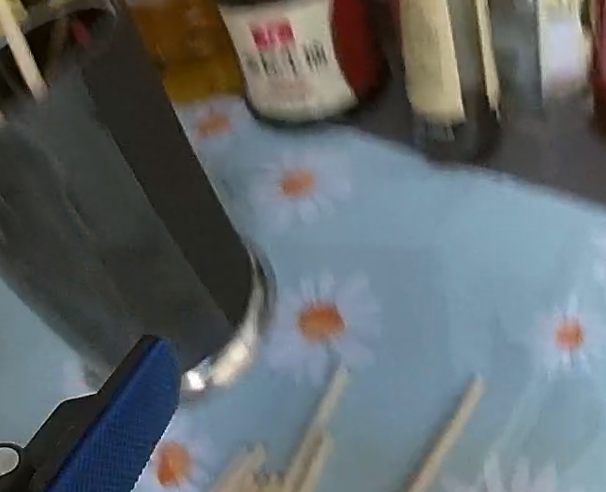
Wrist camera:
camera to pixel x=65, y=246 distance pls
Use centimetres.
19.6 centimetres
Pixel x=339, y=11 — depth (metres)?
0.318 metres
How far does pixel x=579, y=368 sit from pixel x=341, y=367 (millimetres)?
106 millimetres
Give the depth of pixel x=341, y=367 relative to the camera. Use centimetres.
26.2 centimetres
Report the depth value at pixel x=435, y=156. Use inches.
12.5 inches
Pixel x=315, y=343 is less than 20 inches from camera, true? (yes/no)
yes
